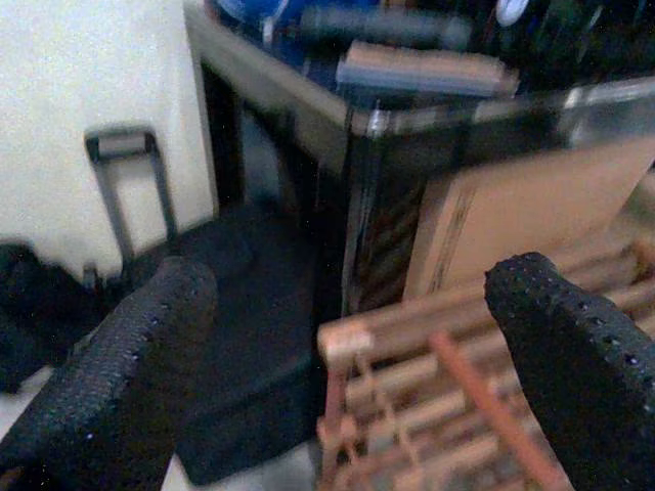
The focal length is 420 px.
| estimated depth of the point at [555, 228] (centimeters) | 55 |
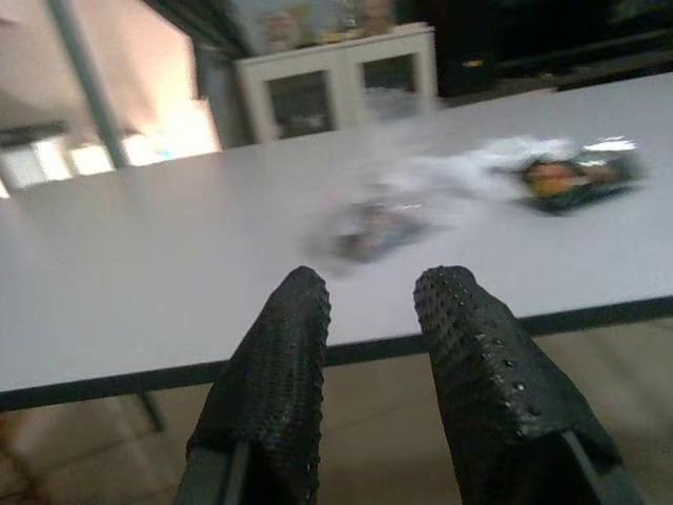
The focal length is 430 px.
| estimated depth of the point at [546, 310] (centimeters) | 23 |
